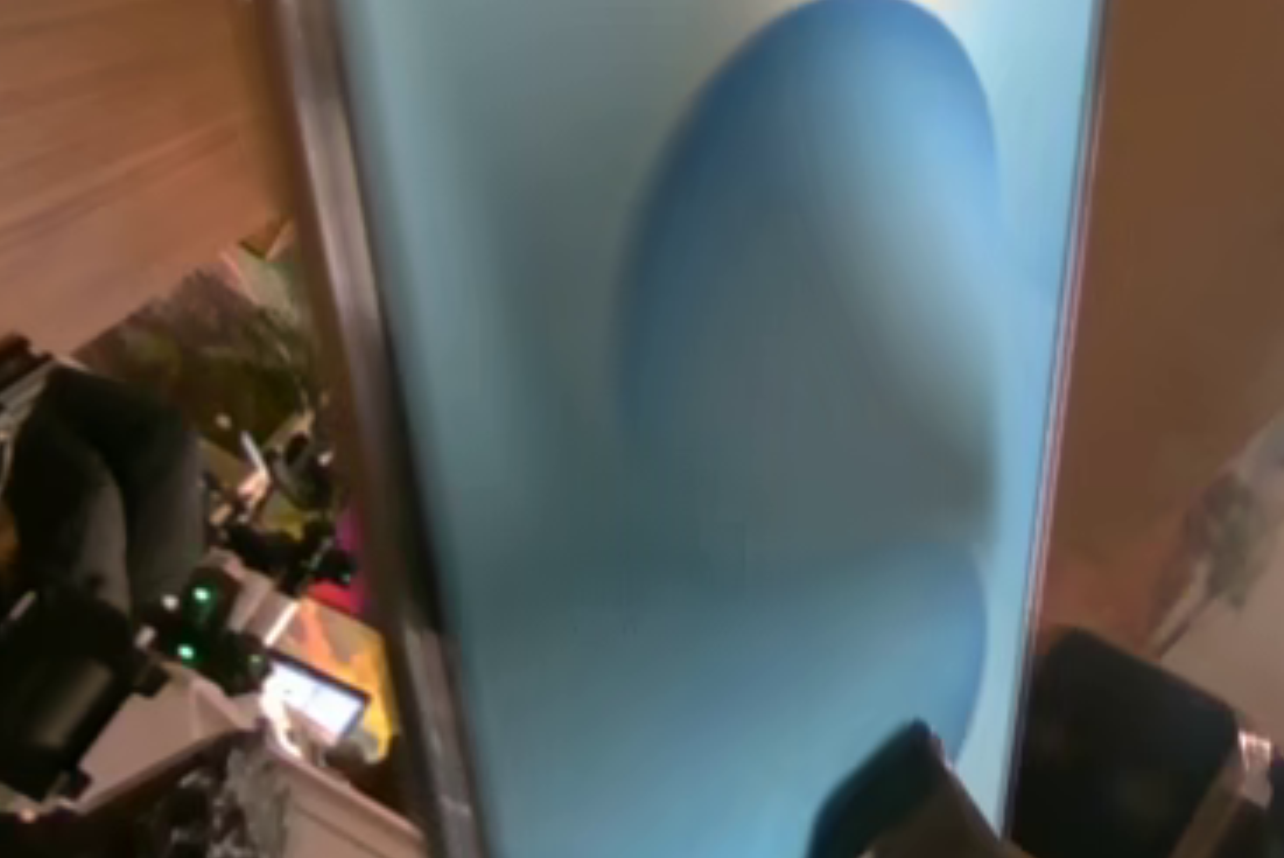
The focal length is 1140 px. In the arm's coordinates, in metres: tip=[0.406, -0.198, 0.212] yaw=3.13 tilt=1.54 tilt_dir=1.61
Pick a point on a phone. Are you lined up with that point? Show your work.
Phone: pixel (676, 1)
Going straight down, the gripper lands at: (763, 779)
Error right in the picture: about 0.048 m (measured parallel to the ground, though from here the point appears left of the landing spot)
Error up in the picture: about 0.007 m
Picture right, in the arm's axes = (cos(yaw), sin(yaw)) = (cos(3.13), sin(3.13)) = (-1.000, 0.012)
Picture up, in the arm's axes = (-sin(yaw), cos(yaw)) = (-0.012, -1.000)
Move = error right * picture right + error up * picture up = 0.048 * (-1.000, 0.012) + 0.007 * (-0.012, -1.000) = (-0.048, -0.006) m
New position = tip + move = (0.406, -0.198) + (-0.048, -0.006) = (0.358, -0.204) m
Length of the move = sqrt((-0.048)^2 + (-0.006)^2) = 0.048 m
Lined up (within 0.02 m)? 0.048 >= 0.02, so no
